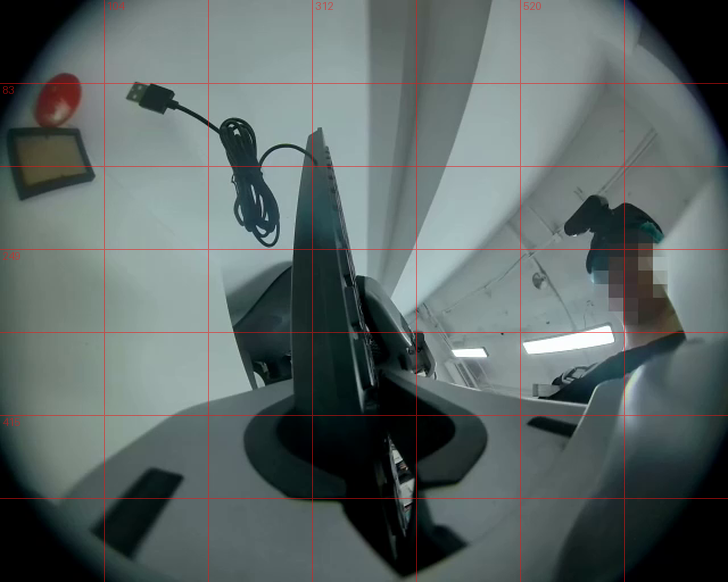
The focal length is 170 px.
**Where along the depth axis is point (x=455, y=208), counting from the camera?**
726 millimeters

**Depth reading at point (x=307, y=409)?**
66 millimeters

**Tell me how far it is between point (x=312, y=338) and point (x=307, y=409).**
34 millimeters

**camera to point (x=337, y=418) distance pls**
63 millimeters

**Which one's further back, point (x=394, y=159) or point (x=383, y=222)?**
Point (x=383, y=222)

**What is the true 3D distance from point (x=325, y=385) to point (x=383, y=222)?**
633 millimeters

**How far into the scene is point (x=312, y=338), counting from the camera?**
81 millimeters

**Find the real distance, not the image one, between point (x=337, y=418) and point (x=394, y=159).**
508 millimeters

